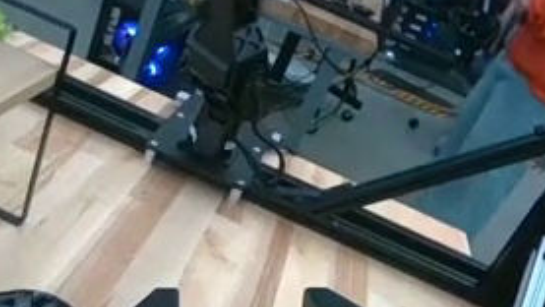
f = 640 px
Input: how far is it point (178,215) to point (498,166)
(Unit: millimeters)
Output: Approximately 325mm.
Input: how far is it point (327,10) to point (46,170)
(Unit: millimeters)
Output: Approximately 1593mm.
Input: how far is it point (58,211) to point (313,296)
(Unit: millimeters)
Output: Approximately 505mm.
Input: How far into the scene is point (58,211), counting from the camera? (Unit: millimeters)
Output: That's 565mm.
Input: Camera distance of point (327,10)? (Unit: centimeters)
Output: It's 209cm away.
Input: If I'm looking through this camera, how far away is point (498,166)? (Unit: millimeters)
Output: I'd estimate 671mm.
